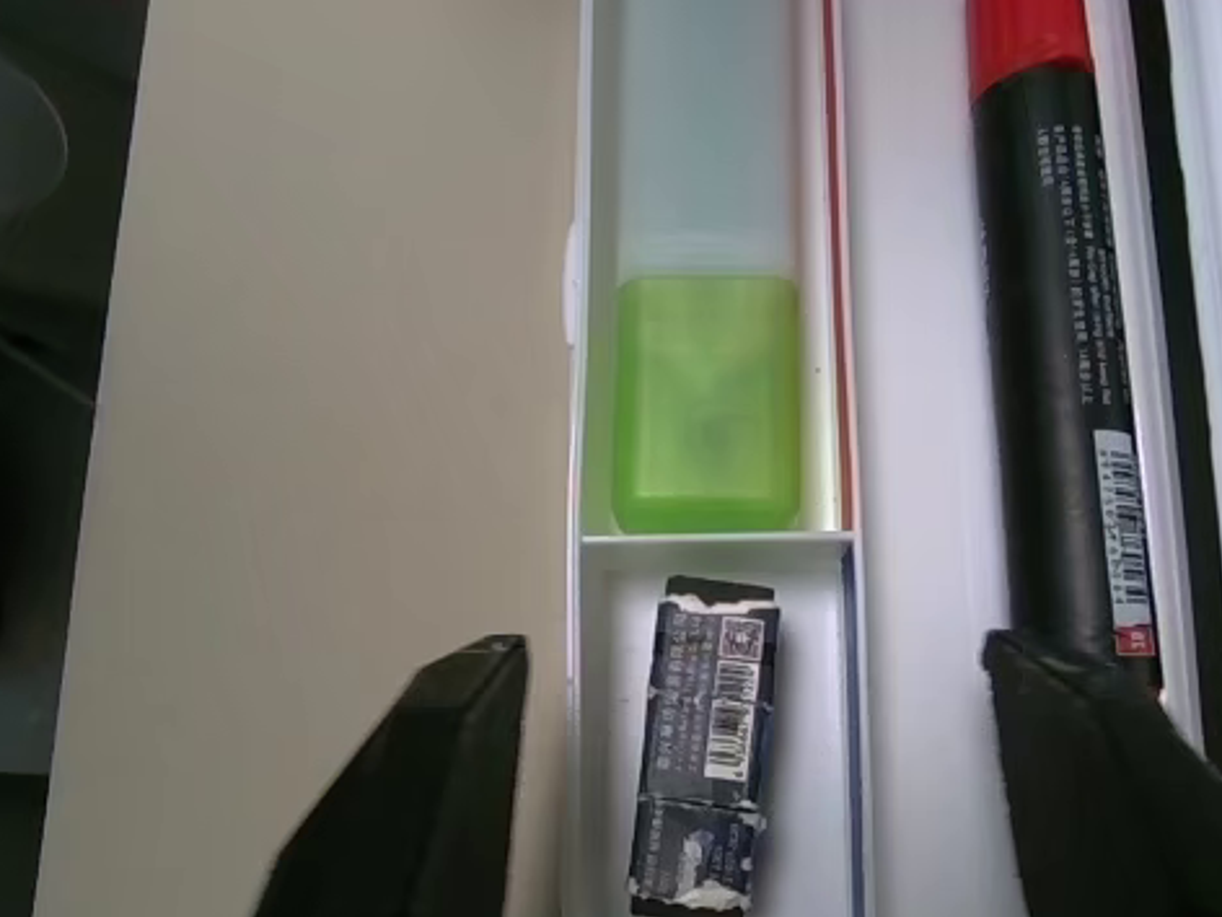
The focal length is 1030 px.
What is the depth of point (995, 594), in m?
0.141
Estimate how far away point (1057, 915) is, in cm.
10.2
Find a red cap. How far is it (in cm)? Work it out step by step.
Pixel: (1021, 29)
Edge pixels: (968, 45), (1085, 38)
Size in the image = √((1085 - 968)² + (45 - 38)²) = 117 px
True size ≈ 1.6 cm
Depth = focal length · true size / size in the image = 1030 · 1.6 / 117 = 14.1 cm
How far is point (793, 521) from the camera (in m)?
0.139
